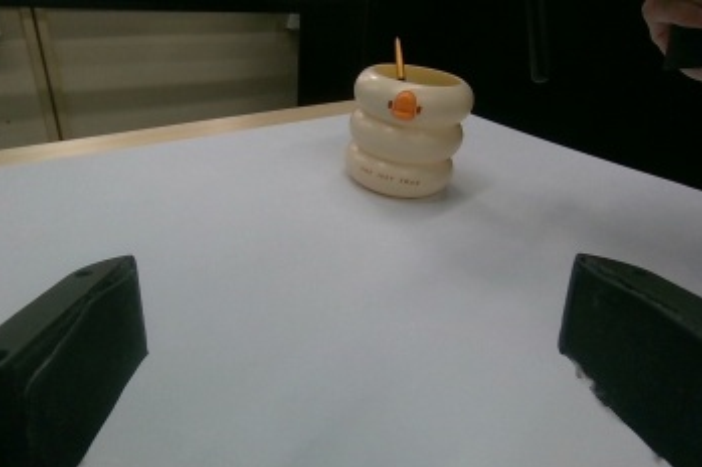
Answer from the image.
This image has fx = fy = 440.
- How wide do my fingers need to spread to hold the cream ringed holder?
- 95 millimeters.
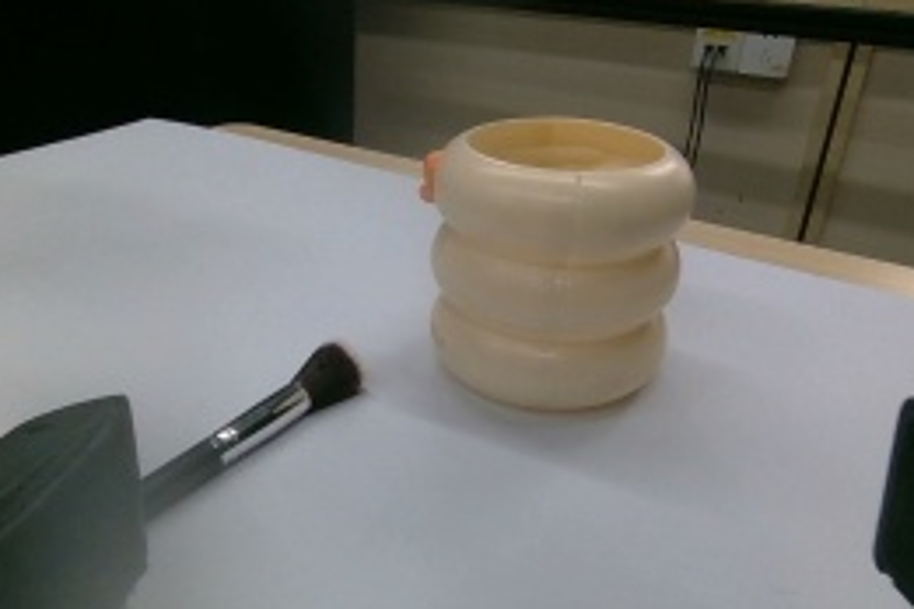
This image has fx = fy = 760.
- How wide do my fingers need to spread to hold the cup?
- 95 millimeters.
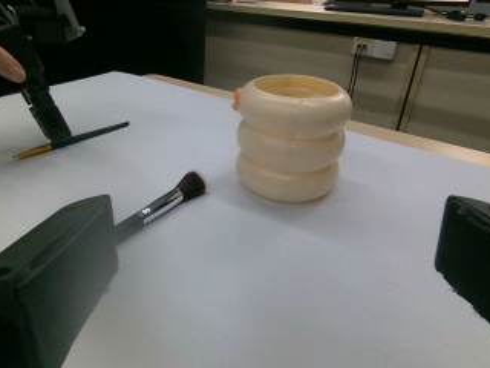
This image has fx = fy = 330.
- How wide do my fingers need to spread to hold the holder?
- 97 millimeters.
